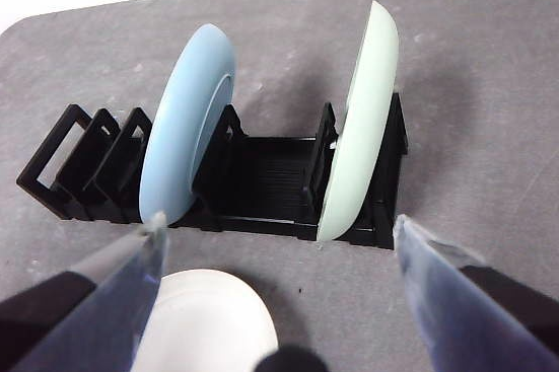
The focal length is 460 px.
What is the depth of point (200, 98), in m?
0.368
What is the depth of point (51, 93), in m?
0.755
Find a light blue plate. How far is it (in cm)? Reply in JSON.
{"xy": [185, 122], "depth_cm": 35.5}
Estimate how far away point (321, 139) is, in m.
0.430
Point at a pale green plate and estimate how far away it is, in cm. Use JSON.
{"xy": [358, 124], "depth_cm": 28.6}
